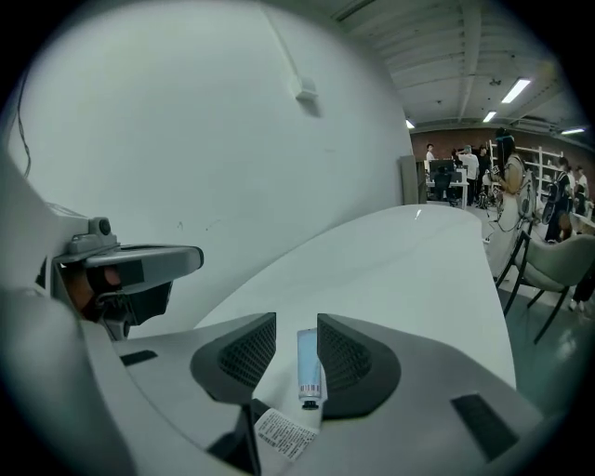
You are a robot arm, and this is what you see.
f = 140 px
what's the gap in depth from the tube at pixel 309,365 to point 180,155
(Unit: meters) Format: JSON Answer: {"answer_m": 0.099}
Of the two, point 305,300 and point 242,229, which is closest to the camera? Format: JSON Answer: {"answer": "point 305,300"}
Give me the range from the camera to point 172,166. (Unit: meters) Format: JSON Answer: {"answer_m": 0.249}
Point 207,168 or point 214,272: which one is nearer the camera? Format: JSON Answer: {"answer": "point 207,168"}
